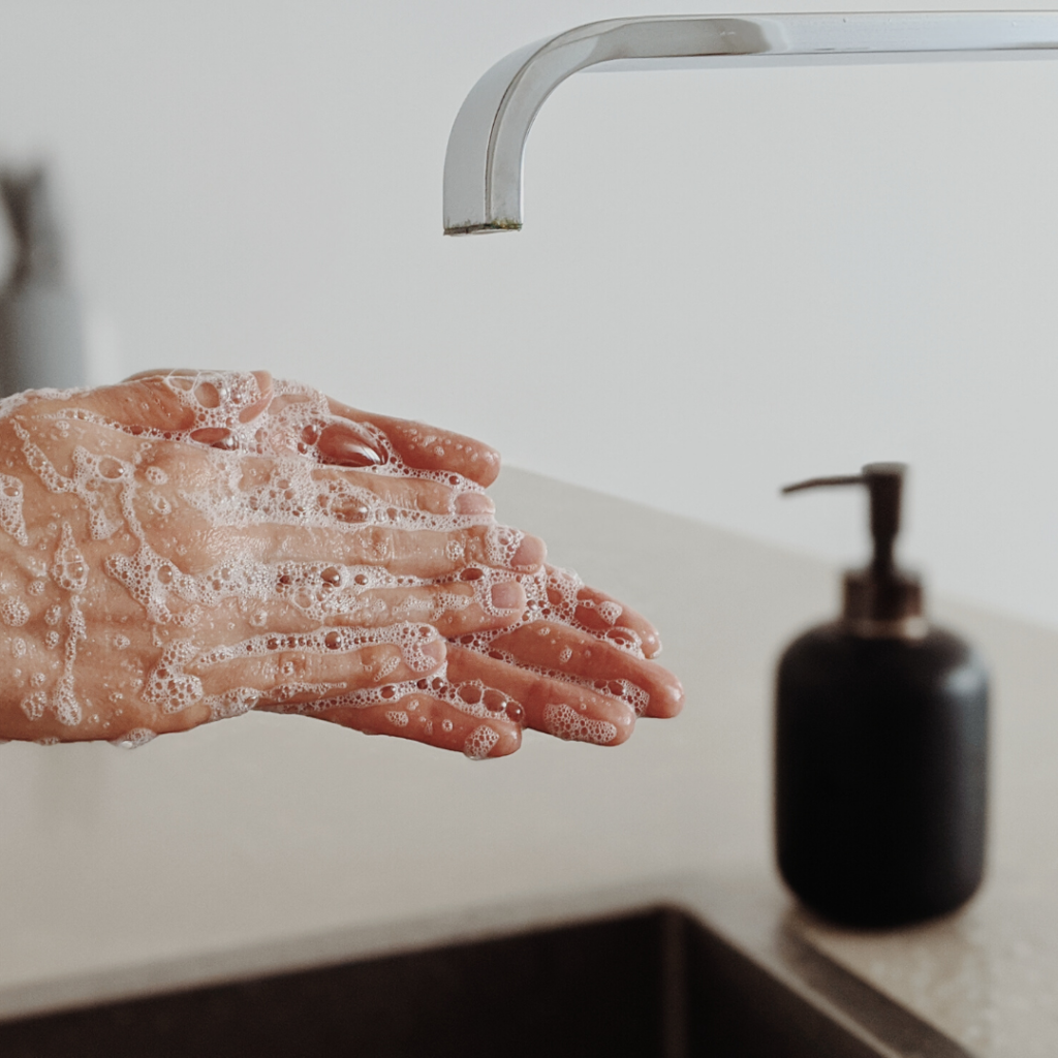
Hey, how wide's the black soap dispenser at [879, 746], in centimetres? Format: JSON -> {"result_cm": 7.4}
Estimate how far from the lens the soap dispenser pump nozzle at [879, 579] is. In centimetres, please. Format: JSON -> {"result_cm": 58.4}
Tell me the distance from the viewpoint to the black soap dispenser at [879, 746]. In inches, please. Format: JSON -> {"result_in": 23.1}
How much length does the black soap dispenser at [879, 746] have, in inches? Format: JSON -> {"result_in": 6.5}
